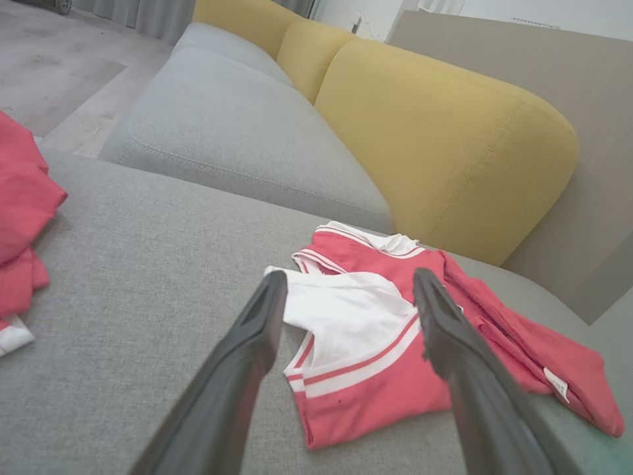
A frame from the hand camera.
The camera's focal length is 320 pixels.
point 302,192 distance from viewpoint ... 61.3 centimetres
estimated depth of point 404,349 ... 25.7 centimetres
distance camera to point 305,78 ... 168.6 centimetres
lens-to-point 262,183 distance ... 58.3 centimetres
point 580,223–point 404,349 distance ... 69.2 centimetres
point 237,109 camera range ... 74.7 centimetres
